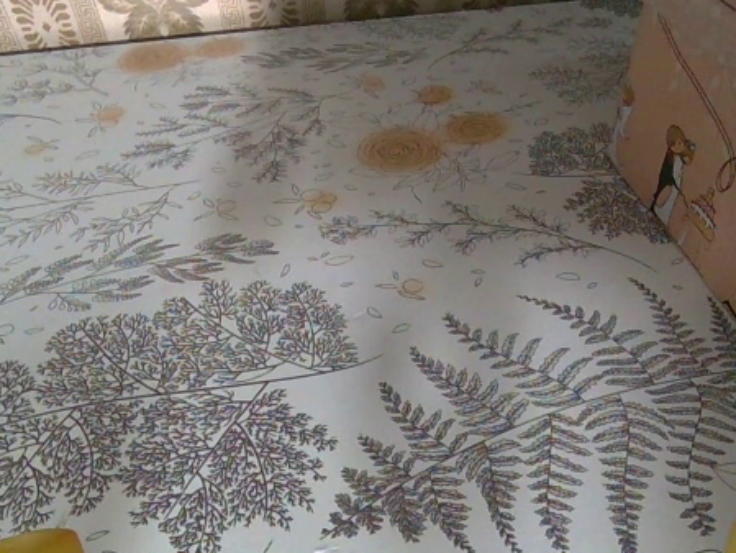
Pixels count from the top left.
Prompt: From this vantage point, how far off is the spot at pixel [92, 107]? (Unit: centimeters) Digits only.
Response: 35.5

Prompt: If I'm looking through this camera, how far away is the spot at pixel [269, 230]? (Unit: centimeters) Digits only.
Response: 26.9

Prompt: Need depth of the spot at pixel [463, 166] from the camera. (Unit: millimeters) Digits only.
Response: 296

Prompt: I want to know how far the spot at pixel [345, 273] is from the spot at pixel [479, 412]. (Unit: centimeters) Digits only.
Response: 8.0

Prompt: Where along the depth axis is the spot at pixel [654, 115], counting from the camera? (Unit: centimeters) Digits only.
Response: 25.2

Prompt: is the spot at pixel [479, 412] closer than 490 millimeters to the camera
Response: Yes

